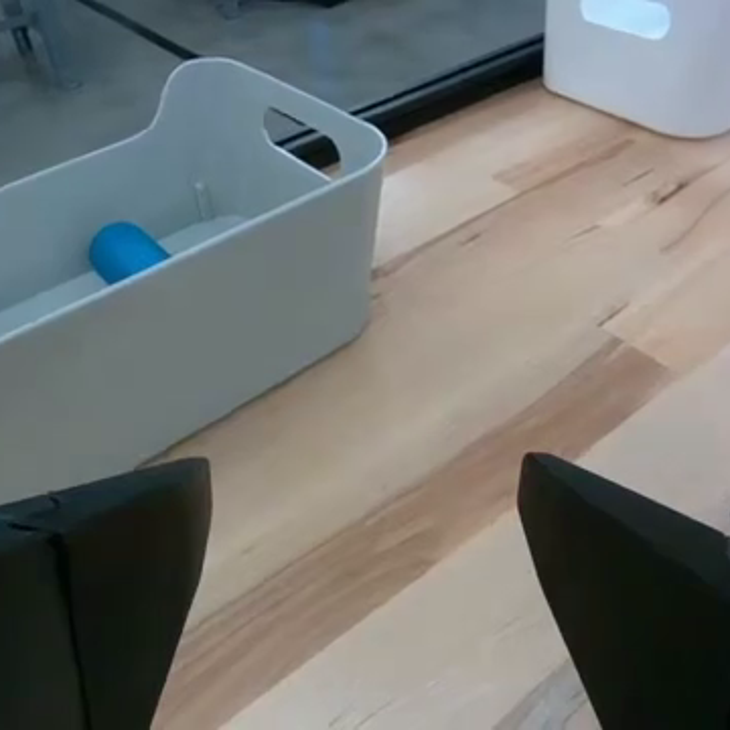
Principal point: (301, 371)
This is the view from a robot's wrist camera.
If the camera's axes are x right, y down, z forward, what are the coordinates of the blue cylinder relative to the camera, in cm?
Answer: (-8.2, -5.7, 30.8)
